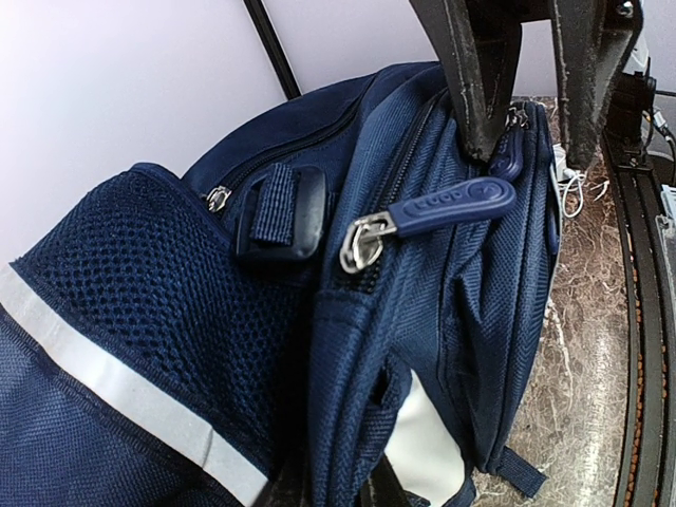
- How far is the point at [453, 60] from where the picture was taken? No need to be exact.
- 89 mm
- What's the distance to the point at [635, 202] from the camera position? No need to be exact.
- 365 mm
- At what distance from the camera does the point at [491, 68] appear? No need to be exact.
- 101 mm
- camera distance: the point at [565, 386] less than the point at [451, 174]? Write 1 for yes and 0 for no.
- 0
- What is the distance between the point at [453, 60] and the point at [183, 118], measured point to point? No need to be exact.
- 691 mm
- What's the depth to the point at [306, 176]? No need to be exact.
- 110 mm
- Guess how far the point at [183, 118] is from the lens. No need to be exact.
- 656 mm
